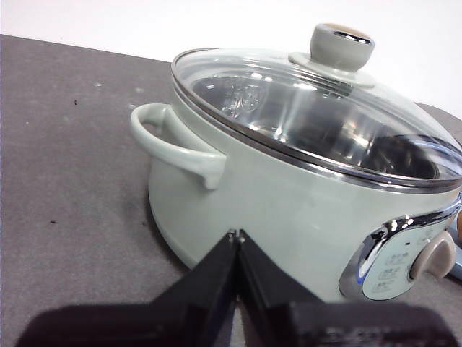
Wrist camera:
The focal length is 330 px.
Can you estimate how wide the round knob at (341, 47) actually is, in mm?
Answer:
42 millimeters
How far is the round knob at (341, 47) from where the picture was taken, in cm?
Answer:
23.0 centimeters
